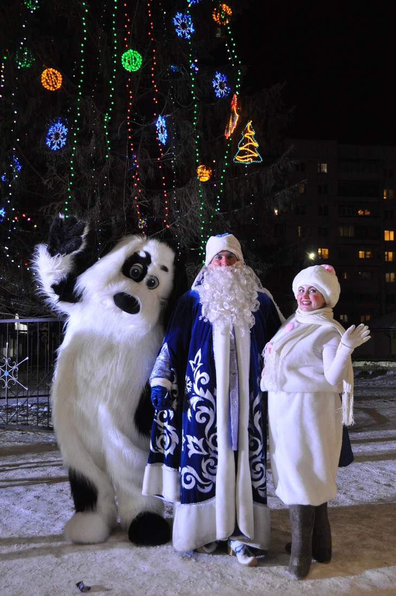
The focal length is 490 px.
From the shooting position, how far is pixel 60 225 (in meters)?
3.47

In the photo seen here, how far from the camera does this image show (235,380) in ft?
9.59

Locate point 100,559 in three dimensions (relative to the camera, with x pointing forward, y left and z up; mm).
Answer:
(2820, 560, -1497)

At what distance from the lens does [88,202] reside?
7.48 m

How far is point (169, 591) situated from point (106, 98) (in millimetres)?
7061

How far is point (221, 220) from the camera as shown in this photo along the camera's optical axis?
7.87 m

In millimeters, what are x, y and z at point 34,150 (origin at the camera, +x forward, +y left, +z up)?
(7980, 2645, 2386)

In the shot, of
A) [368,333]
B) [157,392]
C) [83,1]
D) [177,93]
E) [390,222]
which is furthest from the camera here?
[390,222]

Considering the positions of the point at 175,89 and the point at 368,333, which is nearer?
the point at 368,333

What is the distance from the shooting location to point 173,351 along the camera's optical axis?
10.1 feet

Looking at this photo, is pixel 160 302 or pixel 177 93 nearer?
pixel 160 302

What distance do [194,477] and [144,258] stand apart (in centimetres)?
144

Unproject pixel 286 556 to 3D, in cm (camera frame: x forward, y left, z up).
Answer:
(289, -52, -151)

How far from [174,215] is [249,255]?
2073 millimetres

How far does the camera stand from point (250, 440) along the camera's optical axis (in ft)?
9.48

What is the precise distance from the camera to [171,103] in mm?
7766

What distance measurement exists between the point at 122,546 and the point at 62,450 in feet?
2.32

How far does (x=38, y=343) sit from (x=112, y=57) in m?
4.35

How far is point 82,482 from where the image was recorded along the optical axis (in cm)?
314

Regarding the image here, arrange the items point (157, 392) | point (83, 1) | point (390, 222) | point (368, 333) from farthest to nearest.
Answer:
point (390, 222) → point (83, 1) → point (157, 392) → point (368, 333)

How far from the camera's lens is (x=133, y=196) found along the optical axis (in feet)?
24.5

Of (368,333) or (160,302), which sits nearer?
(368,333)

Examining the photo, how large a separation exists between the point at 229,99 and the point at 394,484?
21.9ft
